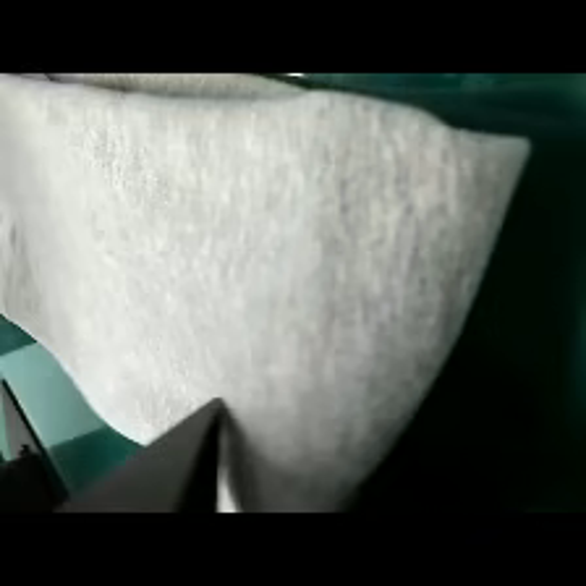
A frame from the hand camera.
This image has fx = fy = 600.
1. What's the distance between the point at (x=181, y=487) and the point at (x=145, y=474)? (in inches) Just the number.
0.3
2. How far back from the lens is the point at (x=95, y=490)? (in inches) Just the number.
4.3
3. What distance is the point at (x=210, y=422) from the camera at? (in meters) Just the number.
0.146
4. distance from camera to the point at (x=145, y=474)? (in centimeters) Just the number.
11.6
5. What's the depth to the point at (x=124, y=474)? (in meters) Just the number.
0.116
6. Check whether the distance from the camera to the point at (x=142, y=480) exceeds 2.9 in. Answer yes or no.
yes
